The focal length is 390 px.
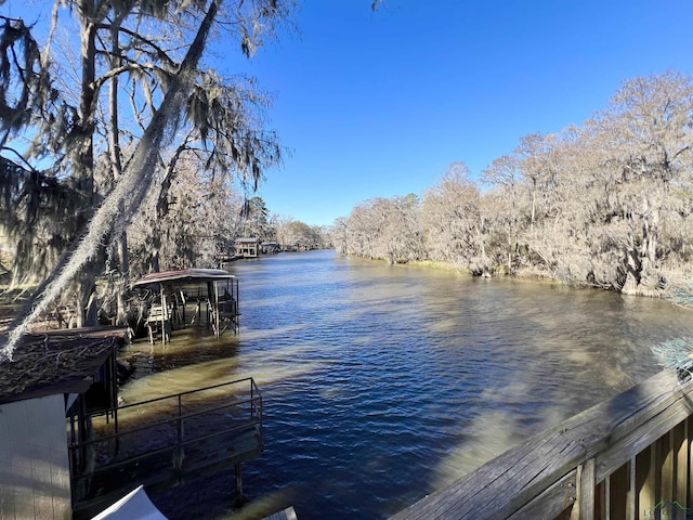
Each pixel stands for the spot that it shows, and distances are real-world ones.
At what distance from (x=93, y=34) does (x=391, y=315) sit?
16388 mm

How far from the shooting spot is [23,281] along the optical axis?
754 cm

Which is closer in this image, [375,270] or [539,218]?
[539,218]

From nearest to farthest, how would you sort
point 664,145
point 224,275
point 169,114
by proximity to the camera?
point 169,114
point 224,275
point 664,145

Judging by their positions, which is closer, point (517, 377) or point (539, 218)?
point (517, 377)

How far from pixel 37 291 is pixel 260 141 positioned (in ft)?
28.5

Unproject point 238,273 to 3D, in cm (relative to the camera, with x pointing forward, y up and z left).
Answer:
(4728, -166, 1320)

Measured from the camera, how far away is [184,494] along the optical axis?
636cm

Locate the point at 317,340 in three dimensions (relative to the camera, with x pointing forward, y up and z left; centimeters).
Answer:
(1574, -329, 117)

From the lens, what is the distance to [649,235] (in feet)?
72.3

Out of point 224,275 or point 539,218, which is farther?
point 539,218

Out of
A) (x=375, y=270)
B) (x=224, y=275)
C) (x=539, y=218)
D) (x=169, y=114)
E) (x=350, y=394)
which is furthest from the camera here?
(x=375, y=270)

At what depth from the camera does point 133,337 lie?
16406 mm

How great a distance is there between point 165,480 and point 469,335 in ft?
42.2

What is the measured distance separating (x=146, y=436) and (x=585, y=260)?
26.1 meters

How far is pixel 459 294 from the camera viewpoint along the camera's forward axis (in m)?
26.6

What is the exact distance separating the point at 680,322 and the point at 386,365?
13293 mm

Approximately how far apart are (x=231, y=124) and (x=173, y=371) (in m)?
7.87

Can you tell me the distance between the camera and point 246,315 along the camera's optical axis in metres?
21.3

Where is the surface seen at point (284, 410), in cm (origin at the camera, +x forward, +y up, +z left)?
(945, -367, 152)

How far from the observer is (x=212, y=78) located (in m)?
9.97

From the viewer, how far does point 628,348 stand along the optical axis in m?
13.3

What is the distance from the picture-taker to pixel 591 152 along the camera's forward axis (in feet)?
80.1
